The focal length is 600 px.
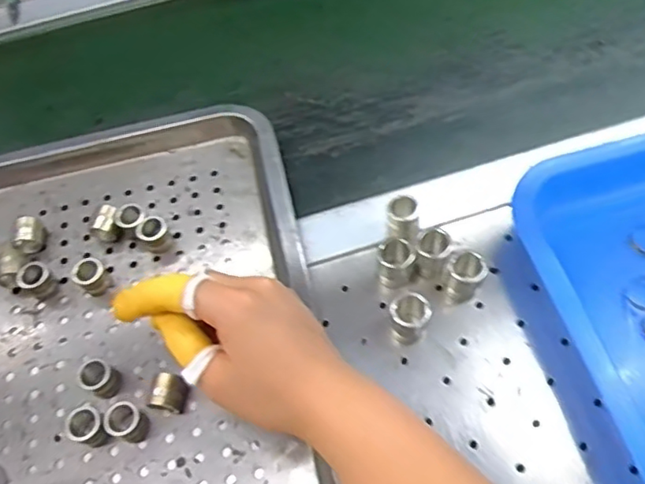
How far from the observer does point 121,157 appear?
46.7 centimetres

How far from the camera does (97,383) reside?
14.29 inches

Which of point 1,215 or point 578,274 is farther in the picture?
point 1,215

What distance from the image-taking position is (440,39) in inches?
20.63

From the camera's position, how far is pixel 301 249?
0.41 meters

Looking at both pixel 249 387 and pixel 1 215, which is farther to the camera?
pixel 1 215

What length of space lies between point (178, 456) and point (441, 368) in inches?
6.59

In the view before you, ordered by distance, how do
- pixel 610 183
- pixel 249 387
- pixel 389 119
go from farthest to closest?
pixel 389 119 → pixel 610 183 → pixel 249 387

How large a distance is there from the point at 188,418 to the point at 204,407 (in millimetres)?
12

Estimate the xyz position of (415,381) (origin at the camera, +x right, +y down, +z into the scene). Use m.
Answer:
(0.058, 0.086, 0.368)

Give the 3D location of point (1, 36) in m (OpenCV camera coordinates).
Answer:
(-0.306, -0.196, 0.569)

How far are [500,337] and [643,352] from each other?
0.08 meters

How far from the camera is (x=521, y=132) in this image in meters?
0.46

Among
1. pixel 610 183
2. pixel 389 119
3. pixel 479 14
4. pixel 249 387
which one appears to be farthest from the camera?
pixel 479 14

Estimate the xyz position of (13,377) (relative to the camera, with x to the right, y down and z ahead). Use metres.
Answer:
(-0.202, 0.088, 0.389)

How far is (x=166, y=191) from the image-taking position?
453 mm

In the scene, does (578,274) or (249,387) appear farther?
(578,274)

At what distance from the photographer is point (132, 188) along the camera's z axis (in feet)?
1.49

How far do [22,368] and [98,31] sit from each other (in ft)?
1.11

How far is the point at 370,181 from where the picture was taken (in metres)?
0.45

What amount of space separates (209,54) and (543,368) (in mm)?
386

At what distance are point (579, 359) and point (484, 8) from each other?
335 mm

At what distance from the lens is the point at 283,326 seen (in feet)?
0.97
